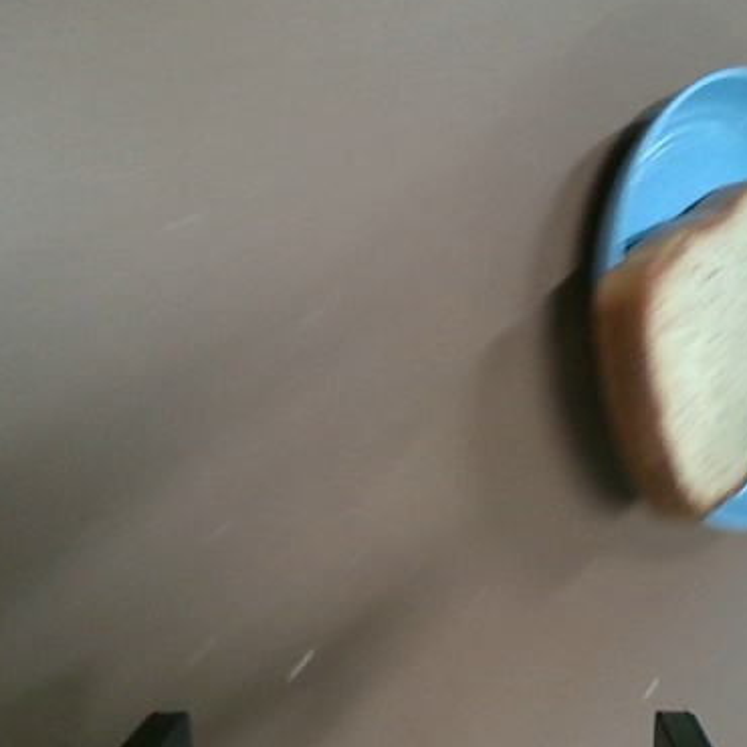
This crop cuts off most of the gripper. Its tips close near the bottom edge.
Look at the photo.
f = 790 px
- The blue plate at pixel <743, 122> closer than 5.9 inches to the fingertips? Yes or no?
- No
